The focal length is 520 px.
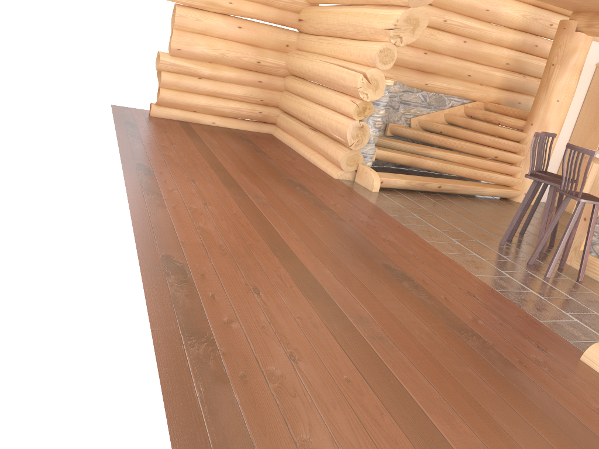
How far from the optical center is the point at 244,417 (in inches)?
95.4

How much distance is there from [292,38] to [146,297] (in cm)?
758

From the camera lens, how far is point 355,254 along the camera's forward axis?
478 centimetres

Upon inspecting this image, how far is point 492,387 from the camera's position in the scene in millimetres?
3108

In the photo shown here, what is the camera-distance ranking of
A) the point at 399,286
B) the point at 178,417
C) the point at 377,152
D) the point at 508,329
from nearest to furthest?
the point at 178,417
the point at 508,329
the point at 399,286
the point at 377,152

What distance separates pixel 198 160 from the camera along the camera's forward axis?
6957 millimetres

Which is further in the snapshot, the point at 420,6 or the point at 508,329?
the point at 420,6

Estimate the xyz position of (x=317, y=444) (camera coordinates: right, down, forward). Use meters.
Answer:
(0.08, 1.00, 2.35)

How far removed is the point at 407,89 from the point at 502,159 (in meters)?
2.00

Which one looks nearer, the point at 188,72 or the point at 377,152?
the point at 377,152

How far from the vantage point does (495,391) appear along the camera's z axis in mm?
3067

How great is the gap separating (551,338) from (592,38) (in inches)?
240

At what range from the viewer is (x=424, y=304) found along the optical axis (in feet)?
13.3

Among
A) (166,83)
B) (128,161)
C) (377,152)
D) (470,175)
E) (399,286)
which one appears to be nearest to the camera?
(399,286)

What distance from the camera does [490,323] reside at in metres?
3.96

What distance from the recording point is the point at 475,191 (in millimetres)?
8235

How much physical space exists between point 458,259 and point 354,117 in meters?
2.91

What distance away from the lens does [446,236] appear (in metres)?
5.94

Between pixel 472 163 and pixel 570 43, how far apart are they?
7.51 feet

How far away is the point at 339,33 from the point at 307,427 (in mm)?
6964

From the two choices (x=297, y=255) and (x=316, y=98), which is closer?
(x=297, y=255)

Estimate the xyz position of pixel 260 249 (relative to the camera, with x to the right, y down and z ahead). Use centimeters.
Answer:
(-33, 22, 442)

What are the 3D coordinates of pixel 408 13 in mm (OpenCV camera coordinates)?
(1377, -2669, 6547)
